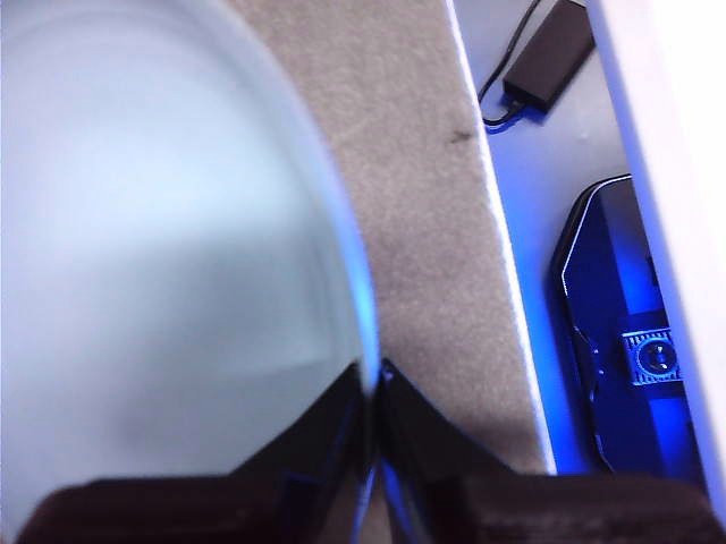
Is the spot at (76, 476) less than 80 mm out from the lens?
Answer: No.
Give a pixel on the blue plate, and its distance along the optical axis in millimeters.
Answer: (160, 251), 170 mm
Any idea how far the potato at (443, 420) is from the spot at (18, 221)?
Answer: I don't see any potato in this image.
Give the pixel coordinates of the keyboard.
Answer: I can't tell, because I don't see any keyboard.
